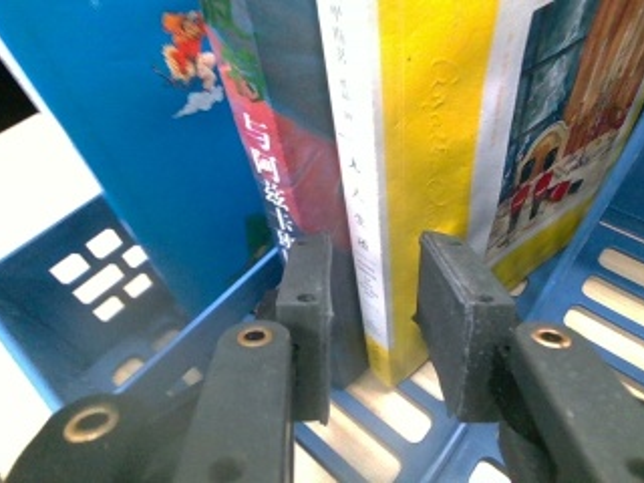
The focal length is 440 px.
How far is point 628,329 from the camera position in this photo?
21.2 cm

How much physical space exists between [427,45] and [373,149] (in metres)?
0.03

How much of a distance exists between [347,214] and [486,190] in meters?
0.05

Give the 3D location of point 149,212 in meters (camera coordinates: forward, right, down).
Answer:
(0.171, -0.066, -0.011)

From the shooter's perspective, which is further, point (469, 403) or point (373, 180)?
point (373, 180)

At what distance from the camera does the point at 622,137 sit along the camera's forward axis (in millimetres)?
197

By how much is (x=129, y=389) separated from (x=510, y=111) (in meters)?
0.14

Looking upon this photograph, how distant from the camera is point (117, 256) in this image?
0.21 metres

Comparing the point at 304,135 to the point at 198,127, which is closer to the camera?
the point at 304,135

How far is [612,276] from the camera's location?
231 millimetres

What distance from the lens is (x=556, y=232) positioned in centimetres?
22.3

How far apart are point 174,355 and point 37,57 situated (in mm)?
95

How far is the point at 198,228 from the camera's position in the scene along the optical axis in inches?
7.45

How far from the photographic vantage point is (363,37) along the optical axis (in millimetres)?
83

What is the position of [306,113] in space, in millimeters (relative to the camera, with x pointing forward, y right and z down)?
(100, -3, -29)

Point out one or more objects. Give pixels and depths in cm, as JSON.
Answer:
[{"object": "dark red book", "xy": [274, 162], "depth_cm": 10.6}, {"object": "yellow book", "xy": [435, 119], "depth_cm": 10.8}, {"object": "blue book", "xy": [113, 91], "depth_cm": 14.0}]

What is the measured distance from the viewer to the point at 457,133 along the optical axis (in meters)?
0.12

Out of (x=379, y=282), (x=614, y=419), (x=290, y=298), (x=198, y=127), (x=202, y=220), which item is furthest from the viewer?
(x=202, y=220)
